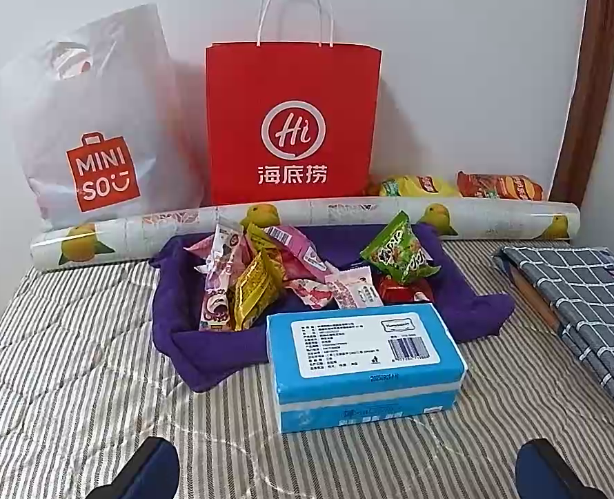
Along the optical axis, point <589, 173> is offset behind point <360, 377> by 43.2 centimetres.
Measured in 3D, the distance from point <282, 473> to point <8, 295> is 72.8 centimetres.
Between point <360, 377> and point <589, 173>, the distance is 74.7 centimetres.
